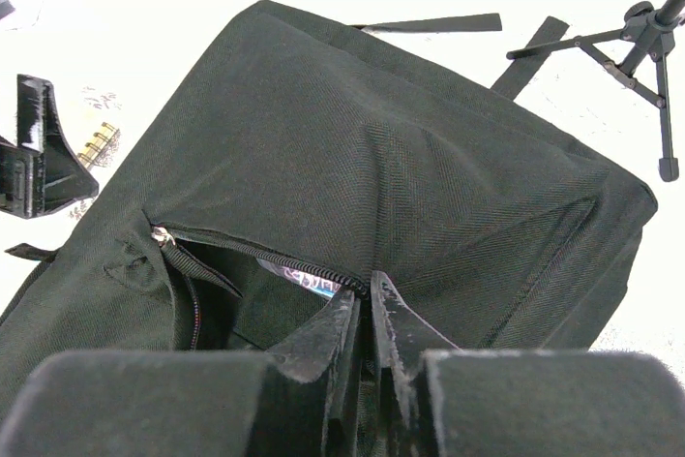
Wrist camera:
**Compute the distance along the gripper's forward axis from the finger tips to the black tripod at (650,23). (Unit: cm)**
Still 25.8 cm.

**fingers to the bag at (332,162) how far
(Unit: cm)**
Roughly 5.7 cm.

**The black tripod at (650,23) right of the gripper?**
Yes.

